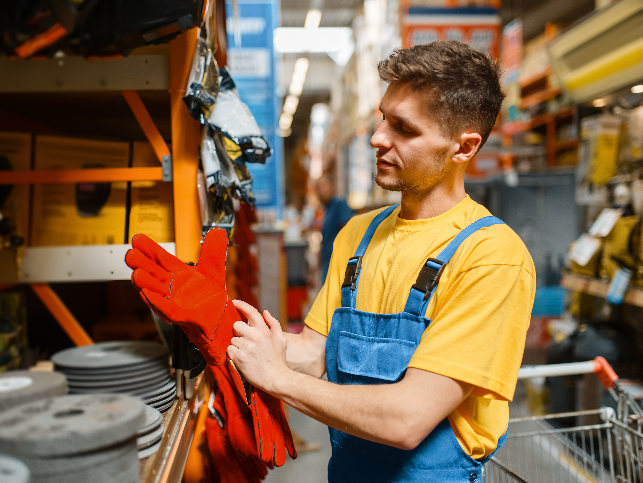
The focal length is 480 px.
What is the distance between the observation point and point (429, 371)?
1.09 meters

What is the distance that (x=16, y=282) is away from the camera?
1803 millimetres

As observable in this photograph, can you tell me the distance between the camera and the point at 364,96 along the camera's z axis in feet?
18.9

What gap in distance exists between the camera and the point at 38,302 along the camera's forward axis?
2.54 m

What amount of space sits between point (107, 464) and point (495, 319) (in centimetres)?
85

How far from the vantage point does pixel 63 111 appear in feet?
6.59

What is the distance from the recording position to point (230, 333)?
4.20 feet

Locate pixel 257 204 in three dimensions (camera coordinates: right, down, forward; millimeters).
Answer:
(-743, -430, 5579)

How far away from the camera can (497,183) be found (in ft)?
15.9

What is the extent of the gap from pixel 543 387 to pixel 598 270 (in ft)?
3.38

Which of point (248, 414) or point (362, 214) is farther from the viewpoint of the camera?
point (362, 214)

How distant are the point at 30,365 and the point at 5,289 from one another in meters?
0.40

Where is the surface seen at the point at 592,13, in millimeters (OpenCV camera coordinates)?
(2001, -1681, 3630)

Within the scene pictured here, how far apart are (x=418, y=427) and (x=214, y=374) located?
2.28 feet

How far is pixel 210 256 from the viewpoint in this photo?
130cm

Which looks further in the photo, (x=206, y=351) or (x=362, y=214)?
(x=362, y=214)

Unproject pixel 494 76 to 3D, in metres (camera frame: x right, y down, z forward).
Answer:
(0.48, -0.46, 1.35)

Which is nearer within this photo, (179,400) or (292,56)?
(179,400)

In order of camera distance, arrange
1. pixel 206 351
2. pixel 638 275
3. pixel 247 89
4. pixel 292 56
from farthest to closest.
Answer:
pixel 292 56 > pixel 247 89 > pixel 638 275 > pixel 206 351

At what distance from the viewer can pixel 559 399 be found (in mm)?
3570

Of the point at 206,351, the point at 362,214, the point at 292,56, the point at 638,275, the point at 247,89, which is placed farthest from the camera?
the point at 292,56

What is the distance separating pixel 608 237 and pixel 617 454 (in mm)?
1395

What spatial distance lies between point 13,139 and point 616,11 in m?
3.67
